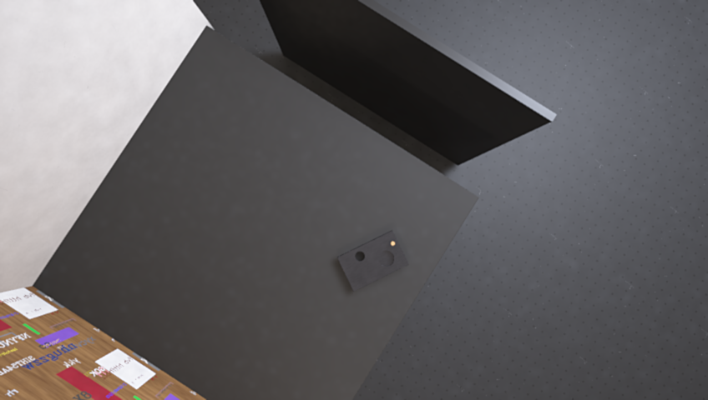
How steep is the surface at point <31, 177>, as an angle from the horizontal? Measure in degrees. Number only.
90
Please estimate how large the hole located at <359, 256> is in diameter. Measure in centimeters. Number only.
2.7
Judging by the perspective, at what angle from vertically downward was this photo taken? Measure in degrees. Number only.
2
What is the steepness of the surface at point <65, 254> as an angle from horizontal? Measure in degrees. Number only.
0
